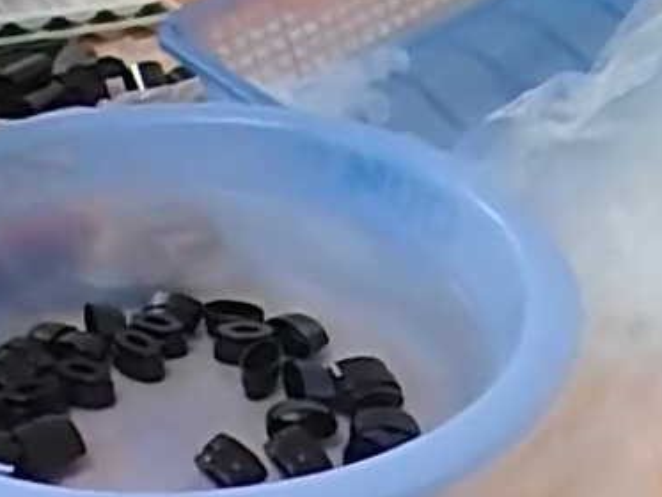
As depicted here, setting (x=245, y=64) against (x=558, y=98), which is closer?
(x=558, y=98)

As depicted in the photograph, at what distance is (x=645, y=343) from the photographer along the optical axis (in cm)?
56.9

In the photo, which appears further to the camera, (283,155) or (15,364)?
(283,155)

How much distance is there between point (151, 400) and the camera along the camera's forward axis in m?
0.625

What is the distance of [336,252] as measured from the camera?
69.9 cm

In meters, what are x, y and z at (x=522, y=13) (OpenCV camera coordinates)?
(0.168, -0.209, 1.094)

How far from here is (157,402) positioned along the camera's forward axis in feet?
2.052

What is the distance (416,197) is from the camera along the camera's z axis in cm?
67.1

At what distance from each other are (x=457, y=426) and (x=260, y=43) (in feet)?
1.977

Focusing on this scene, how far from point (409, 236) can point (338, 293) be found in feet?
0.208

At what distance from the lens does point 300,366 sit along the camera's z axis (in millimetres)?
641

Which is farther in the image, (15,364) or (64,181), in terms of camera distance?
(64,181)

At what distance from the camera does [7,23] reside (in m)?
1.099

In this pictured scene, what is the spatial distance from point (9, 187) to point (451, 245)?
25.3cm

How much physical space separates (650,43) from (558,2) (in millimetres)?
477

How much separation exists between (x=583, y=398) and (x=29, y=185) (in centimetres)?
33.1

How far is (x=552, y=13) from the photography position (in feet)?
3.612

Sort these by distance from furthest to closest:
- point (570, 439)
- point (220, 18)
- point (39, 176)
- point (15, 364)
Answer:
point (220, 18) > point (39, 176) > point (15, 364) > point (570, 439)

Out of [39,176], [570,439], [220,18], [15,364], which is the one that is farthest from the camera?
[220,18]

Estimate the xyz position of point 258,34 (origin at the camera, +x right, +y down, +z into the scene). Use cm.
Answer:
(-6.0, -17.5, 97.2)

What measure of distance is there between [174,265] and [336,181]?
0.121 metres

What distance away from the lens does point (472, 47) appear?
1.043m

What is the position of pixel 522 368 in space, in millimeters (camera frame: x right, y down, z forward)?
(75, 48, 478)
